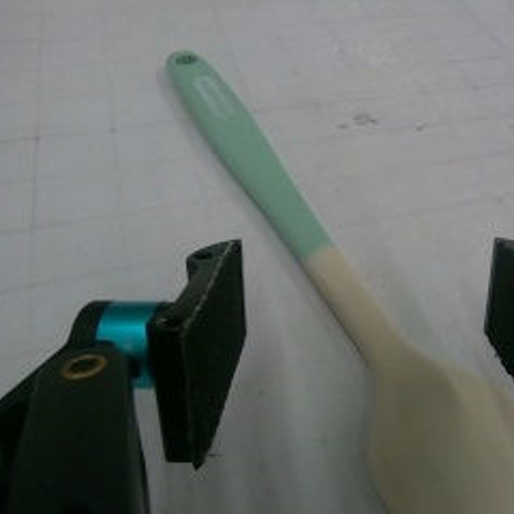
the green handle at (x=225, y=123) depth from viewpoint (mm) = 158
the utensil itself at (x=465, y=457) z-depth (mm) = 86
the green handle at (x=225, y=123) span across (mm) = 15
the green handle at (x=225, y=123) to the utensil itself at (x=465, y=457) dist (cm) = 12
